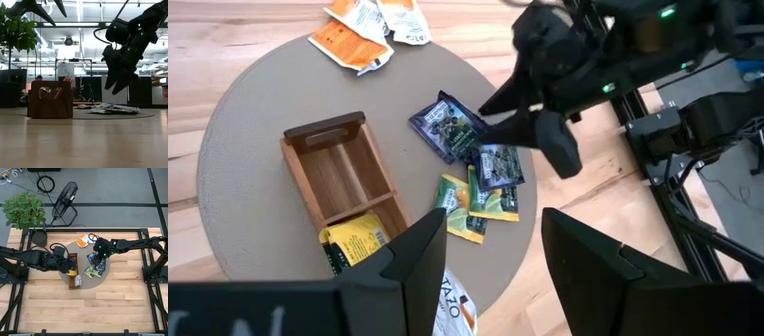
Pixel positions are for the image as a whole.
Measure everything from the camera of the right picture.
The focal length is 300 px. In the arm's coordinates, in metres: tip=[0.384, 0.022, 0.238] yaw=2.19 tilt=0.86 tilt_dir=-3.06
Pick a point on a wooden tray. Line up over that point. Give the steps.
Wooden tray: at (340, 191)
Spot straight below the gripper: (359, 262)
Error right in the image ≈ -0.029 m
Error up in the image ≈ 0.070 m
Image right, in the arm's axes = (cos(yaw), sin(yaw)) = (cos(2.19), sin(2.19)) = (-0.580, 0.814)
Image up, in the arm's axes = (-sin(yaw), cos(yaw)) = (-0.814, -0.580)
Move = error right × image right + error up × image up = -0.029 × (-0.580, 0.814) + 0.070 × (-0.814, -0.580) = (-0.040, -0.064) m
Goal = tip + move = (0.384, 0.022) + (-0.040, -0.064) = (0.344, -0.042) m
Distance to move = √((-0.040)² + (-0.064)²) = 0.075 m
Lined up to begin with (within 0.02 m)? 0.075 ≥ 0.02, so no
